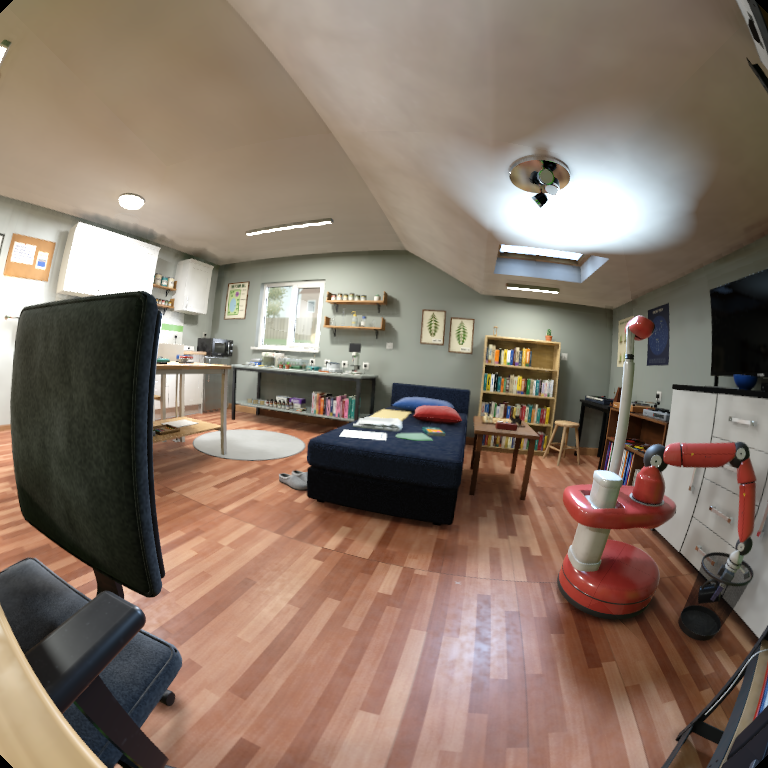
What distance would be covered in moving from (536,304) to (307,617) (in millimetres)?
3878

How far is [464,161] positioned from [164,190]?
2.757 meters

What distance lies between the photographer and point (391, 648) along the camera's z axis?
799 millimetres

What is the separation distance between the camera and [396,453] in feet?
5.696

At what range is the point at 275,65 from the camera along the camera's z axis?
40.04 inches

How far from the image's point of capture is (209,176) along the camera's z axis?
2.099m

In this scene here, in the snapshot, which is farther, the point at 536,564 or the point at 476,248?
the point at 476,248

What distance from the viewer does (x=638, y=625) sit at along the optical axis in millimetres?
713

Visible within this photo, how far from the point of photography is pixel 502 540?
61.10 inches

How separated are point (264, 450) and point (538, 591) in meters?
2.579

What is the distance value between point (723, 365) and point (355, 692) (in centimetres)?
238.7

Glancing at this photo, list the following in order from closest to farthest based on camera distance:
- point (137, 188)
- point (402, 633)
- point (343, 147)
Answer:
point (402, 633) < point (343, 147) < point (137, 188)

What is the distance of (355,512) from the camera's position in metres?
1.847

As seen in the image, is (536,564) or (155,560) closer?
(155,560)

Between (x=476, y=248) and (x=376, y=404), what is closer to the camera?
(x=476, y=248)

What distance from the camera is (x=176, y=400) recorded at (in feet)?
8.941

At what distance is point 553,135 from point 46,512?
183.4 cm

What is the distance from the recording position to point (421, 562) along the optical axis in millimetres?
1347

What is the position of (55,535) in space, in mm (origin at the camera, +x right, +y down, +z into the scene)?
(-570, 263, 301)

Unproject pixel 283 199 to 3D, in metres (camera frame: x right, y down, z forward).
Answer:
(-0.977, -1.793, 2.669)

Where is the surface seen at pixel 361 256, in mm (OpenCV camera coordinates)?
(-308, -1744, 4161)

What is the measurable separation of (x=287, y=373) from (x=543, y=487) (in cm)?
306.6

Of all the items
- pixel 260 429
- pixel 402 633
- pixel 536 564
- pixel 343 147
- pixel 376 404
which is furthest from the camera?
pixel 376 404
